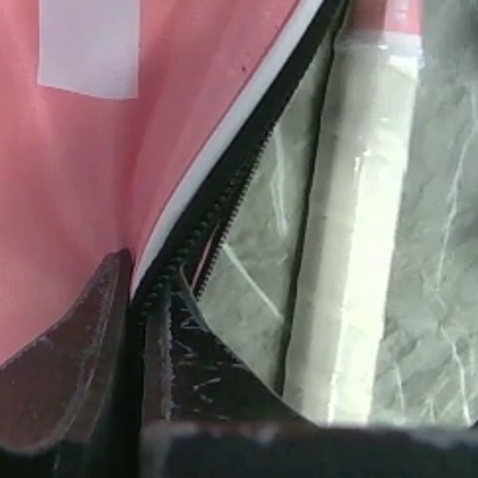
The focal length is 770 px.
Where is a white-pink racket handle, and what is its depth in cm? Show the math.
Pixel: (358, 240)
Opposite edges: (318, 143), (407, 156)
Size in pixels = sqrt((407 - 318)**2 + (156 - 143)**2) = 90 px
True size ~ 2.5 cm
Distance = focal length * true size / size in pixels = 770 * 2.5 / 90 = 21.4 cm
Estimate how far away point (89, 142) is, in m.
0.174
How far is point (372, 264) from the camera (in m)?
0.215
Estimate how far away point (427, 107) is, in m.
0.242
